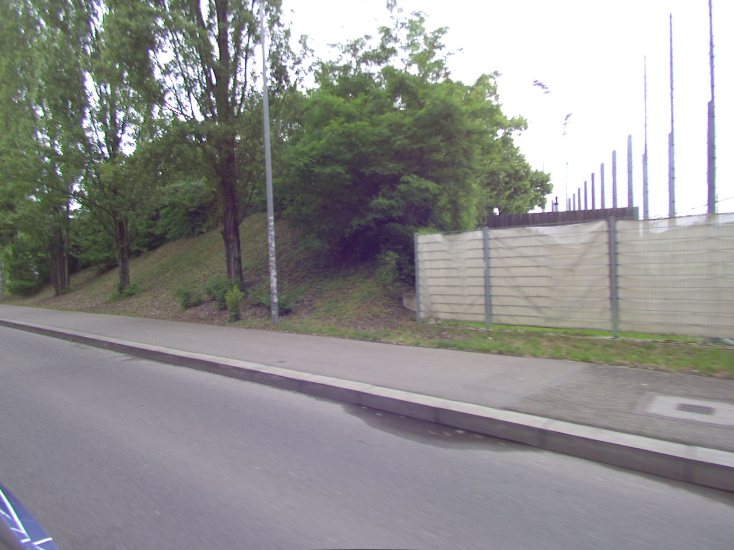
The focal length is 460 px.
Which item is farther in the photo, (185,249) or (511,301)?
(185,249)

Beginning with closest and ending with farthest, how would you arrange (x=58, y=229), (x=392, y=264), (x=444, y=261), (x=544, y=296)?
(x=544, y=296) < (x=444, y=261) < (x=392, y=264) < (x=58, y=229)

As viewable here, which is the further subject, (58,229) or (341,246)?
(58,229)

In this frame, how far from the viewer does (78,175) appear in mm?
21453

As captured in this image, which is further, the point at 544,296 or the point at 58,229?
the point at 58,229

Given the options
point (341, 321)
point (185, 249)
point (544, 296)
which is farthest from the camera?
point (185, 249)

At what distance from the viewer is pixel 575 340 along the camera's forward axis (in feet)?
25.8

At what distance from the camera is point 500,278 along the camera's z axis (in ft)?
31.9

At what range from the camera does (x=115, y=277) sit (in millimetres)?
28074

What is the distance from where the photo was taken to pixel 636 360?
6436 mm

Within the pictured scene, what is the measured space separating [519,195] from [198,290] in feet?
66.6

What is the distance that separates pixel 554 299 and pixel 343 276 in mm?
7711

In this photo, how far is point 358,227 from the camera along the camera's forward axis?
52.9 feet

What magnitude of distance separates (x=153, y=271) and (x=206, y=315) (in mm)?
12631

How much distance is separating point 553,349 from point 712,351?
2.20 m

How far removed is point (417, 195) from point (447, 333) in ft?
16.9

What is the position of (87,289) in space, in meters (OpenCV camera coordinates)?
(-17.23, 0.86, 28.32)

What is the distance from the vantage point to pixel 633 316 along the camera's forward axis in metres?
8.14

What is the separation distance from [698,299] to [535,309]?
8.87 ft

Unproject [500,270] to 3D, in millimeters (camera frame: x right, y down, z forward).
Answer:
(2830, -98, 9699)

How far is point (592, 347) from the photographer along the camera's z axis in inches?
294

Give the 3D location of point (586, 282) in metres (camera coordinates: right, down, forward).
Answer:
(4.17, 0.13, 8.65)

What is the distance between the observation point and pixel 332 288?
14.6 metres
